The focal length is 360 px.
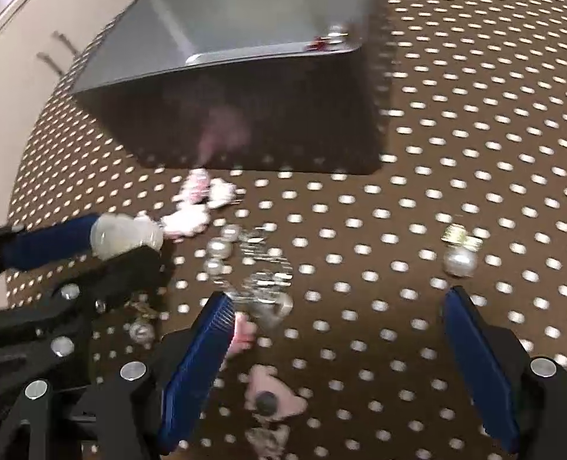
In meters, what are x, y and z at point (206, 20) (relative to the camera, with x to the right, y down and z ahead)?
(-0.054, -0.132, 0.202)

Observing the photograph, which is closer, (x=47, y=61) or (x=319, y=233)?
(x=319, y=233)

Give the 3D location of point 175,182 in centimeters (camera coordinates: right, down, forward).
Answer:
(-6.0, -2.5, 19.3)

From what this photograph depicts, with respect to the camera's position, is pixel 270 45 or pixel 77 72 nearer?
pixel 270 45

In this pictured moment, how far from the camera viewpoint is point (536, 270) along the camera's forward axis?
0.116m

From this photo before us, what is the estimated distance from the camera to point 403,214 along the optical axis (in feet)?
0.473

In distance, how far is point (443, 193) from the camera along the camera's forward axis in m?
0.141

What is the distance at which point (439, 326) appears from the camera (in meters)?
0.122

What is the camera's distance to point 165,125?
0.157 meters

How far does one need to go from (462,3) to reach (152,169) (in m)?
0.225

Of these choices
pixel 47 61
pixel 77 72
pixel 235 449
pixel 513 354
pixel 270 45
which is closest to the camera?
pixel 513 354

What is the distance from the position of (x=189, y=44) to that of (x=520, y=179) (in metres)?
0.222

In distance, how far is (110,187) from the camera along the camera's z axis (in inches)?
8.30

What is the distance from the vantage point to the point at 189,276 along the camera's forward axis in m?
0.166

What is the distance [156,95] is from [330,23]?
11.3cm

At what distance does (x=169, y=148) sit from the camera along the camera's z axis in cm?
17.7

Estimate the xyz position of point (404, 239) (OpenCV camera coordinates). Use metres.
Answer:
(0.048, 0.004, 0.140)

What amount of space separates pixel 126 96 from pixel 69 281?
80 millimetres

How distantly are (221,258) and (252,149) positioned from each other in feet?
0.165

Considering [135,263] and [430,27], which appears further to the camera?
[430,27]

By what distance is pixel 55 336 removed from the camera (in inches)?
3.64

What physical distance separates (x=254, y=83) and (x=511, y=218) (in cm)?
11.3

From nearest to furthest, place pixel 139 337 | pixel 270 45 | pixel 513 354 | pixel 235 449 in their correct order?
pixel 513 354, pixel 235 449, pixel 139 337, pixel 270 45
